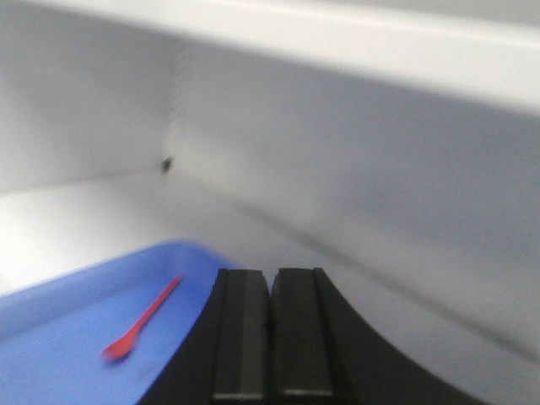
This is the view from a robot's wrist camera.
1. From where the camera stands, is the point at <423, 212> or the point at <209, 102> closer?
the point at <423, 212>
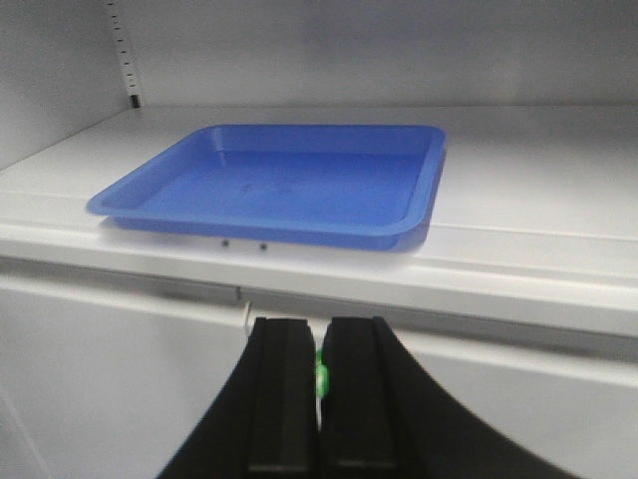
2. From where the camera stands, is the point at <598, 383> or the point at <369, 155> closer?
the point at <598, 383>
